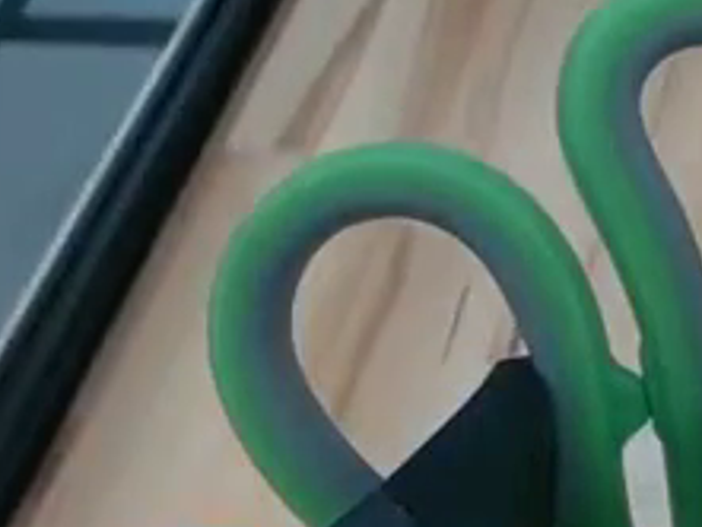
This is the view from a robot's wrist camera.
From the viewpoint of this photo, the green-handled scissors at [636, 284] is 9.9 cm away.
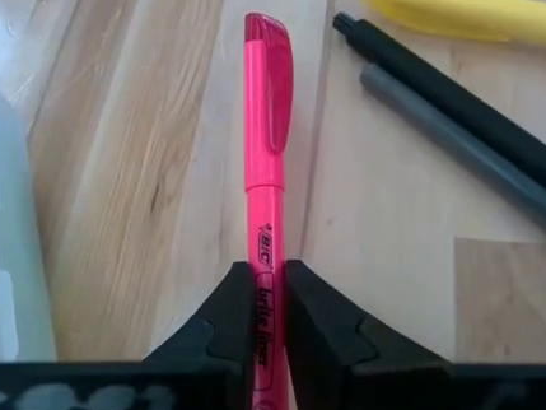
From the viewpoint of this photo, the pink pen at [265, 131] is 11.4 cm away.
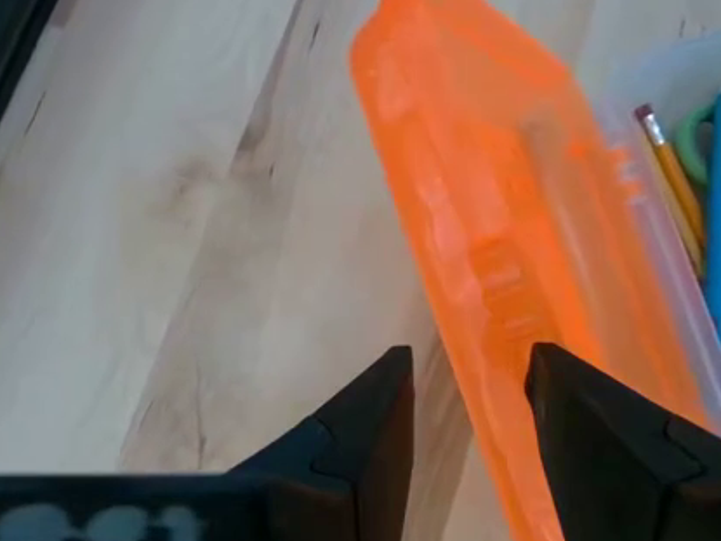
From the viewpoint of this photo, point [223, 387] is 22.8 cm away.
